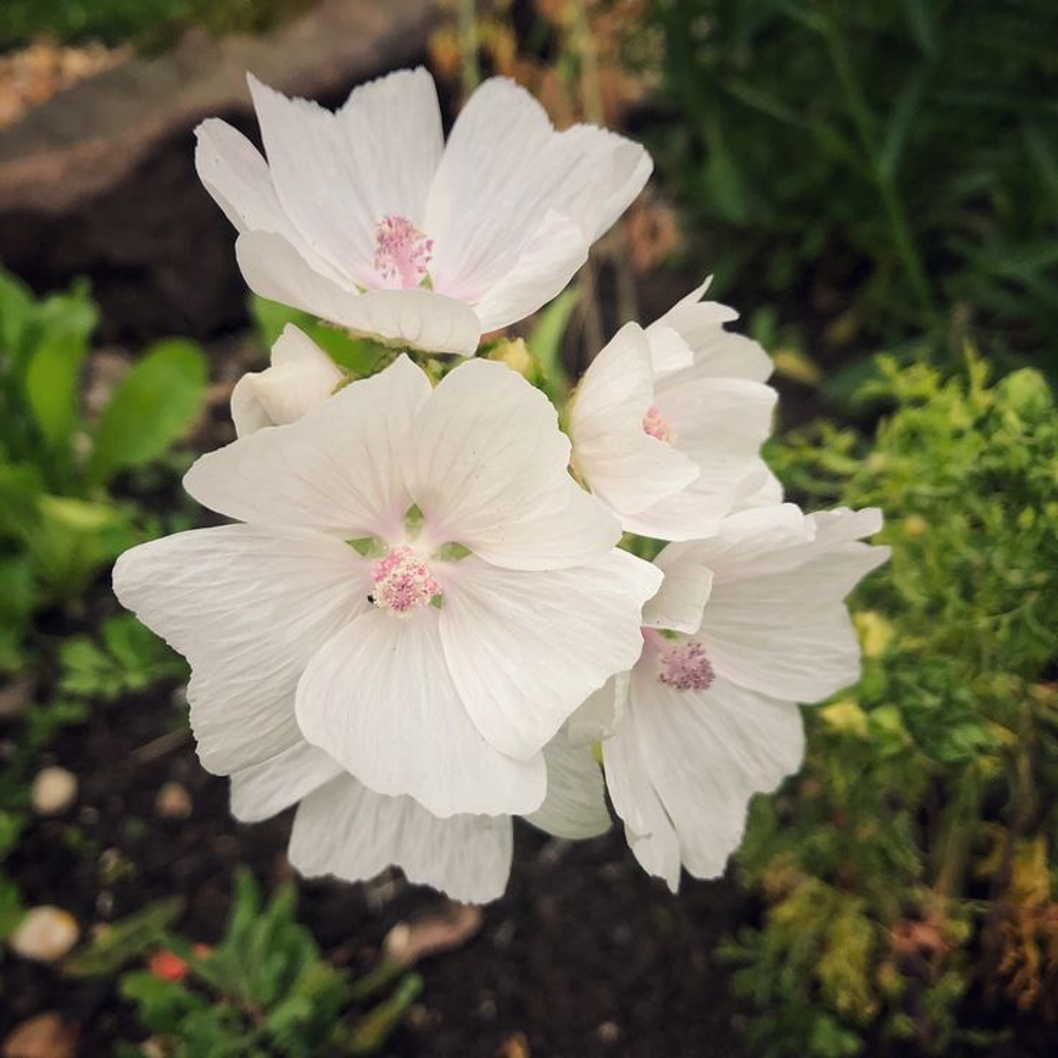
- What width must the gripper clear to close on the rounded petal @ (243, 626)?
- 1.0 inches.
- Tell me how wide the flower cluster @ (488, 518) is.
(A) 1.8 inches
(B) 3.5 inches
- B
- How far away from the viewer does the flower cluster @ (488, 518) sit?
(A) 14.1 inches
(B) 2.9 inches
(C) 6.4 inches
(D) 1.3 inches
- C
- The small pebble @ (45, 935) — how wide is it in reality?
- 0.4 inches.
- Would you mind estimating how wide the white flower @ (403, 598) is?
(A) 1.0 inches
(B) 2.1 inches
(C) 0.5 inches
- B
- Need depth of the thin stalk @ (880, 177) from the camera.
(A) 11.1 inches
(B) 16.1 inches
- A
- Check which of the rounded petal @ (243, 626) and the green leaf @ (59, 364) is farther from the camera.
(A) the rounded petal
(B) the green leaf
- B
